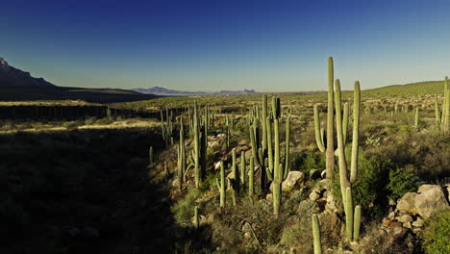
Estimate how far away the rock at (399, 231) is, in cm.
505.5
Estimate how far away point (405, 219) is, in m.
5.359
